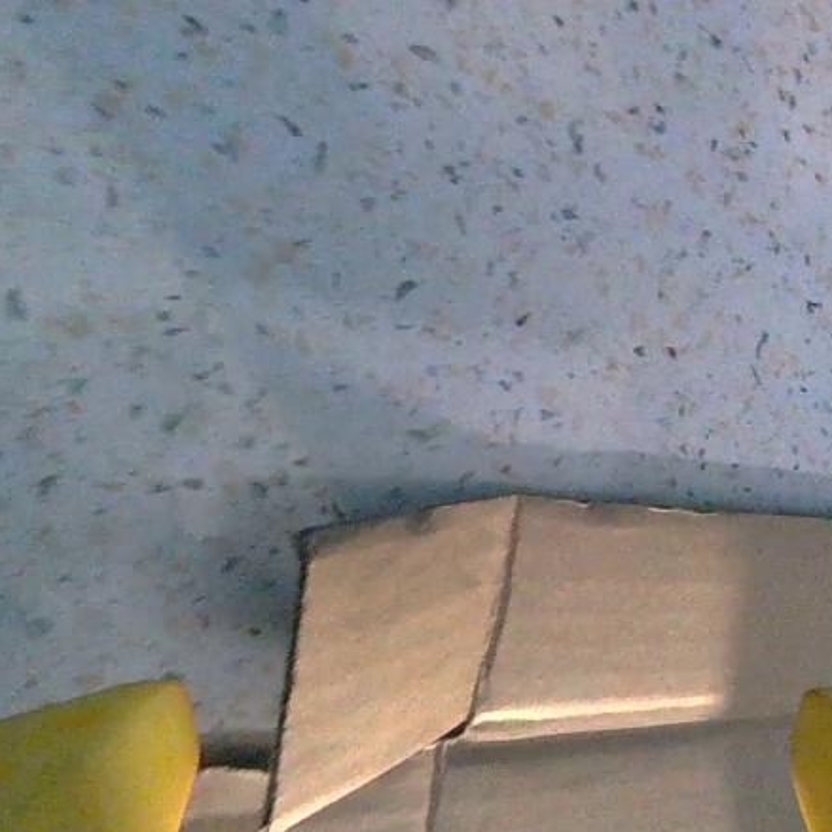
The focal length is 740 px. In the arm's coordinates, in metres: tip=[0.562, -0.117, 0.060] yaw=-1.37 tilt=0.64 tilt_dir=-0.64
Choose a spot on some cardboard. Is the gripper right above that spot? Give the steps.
Cardboard: at (592, 671)
Spot straight below the gripper: (405, 656)
Gap right in the picture ≈ 0.047 m
Gap up in the picture ≈ -0.015 m
Picture right, in the arm's axes = (cos(yaw), sin(yaw)) = (cos(-1.37), sin(-1.37)) = (0.199, -0.980)
Picture up, in the arm's axes = (-sin(yaw), cos(yaw)) = (0.980, 0.199)
Move = gap right * picture right + gap up * picture up = 0.047 * (0.199, -0.980) + (-0.015) * (0.980, 0.199) = (-0.005, -0.049) m
New position = tip + move = (0.562, -0.117) + (-0.005, -0.049) = (0.557, -0.166) m
Length of the move = sqrt((-0.005)^2 + (-0.049)^2) = 0.049 m
Lined up (within 0.02 m)? 0.049 >= 0.02, so no
